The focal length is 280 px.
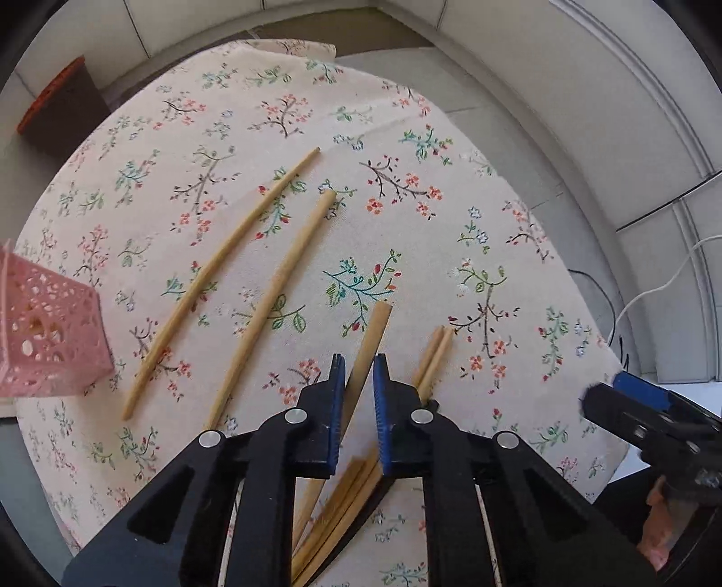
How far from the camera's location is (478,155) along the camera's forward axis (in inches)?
7.62

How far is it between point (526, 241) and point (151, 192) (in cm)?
29.3

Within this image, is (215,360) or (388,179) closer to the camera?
(215,360)

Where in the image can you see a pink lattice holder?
(50,334)

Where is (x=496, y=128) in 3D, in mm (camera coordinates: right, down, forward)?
(337, -419, 544)

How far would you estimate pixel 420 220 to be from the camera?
0.576ft

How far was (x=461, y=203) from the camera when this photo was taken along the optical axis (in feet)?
0.595

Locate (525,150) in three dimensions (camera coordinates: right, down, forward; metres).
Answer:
(0.410, -0.365, 0.540)

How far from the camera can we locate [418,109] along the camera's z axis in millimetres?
198

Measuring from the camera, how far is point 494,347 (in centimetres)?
16.4

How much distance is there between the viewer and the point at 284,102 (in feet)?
0.621

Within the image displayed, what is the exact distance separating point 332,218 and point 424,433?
137 millimetres

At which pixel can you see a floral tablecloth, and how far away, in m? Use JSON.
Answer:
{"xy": [406, 235], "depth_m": 0.173}

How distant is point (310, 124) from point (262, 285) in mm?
132

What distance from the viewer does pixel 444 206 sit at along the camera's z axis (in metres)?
0.180

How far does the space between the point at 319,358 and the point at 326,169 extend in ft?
0.408

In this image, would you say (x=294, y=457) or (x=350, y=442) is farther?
(x=350, y=442)

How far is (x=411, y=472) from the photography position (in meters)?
0.067
